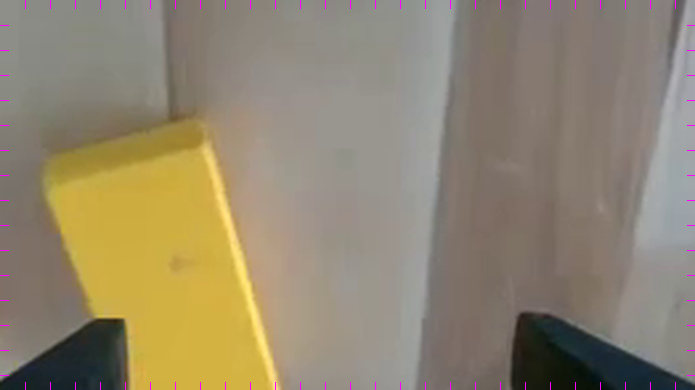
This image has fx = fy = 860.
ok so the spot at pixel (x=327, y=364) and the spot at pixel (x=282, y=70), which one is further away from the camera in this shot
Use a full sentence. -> Seen from the camera, of the spot at pixel (x=327, y=364) and the spot at pixel (x=282, y=70) the further one is the spot at pixel (x=327, y=364).
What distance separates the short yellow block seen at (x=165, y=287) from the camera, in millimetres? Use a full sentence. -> The short yellow block seen at (x=165, y=287) has a depth from the camera of 153 mm.
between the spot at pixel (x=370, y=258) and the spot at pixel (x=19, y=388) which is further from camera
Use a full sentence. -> Comparing how far the spot at pixel (x=370, y=258) and the spot at pixel (x=19, y=388) are from the camera, the farther is the spot at pixel (x=370, y=258).
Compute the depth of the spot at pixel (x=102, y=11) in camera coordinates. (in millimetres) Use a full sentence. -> From the lens, the spot at pixel (x=102, y=11) is about 142 mm away.
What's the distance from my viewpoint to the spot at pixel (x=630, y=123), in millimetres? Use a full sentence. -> The distance from the camera to the spot at pixel (x=630, y=123) comes out to 175 mm.
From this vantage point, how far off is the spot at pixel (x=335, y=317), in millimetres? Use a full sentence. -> The depth of the spot at pixel (x=335, y=317) is 179 mm.
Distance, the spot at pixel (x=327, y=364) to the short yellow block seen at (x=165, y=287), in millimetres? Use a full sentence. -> The spot at pixel (x=327, y=364) and the short yellow block seen at (x=165, y=287) sit about 46 mm from each other.
